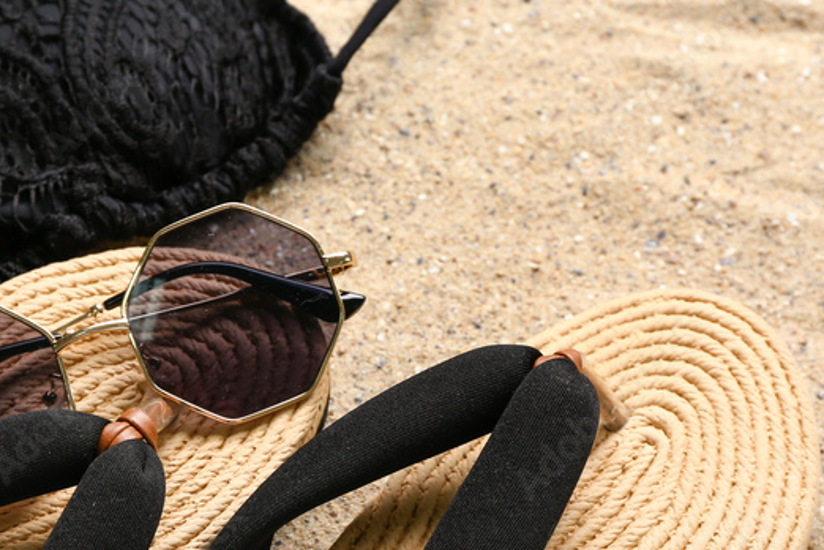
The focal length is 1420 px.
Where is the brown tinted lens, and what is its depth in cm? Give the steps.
Pixel: (234, 313)
Endpoints: (127, 294), (333, 331)
Size in the image = sqrt((333 - 127)**2 + (331 - 294)**2) = 209 px
Physical size ~ 5.6 cm
Depth = focal length * physical size / size in the image = 1420 * 5.6 / 209 = 38.0 cm
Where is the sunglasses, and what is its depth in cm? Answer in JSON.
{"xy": [177, 316], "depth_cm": 37.5}
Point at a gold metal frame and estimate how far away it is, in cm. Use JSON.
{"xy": [109, 324], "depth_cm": 37.3}
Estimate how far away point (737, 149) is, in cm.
44.0
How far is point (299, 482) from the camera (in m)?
0.34
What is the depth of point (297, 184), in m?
0.44
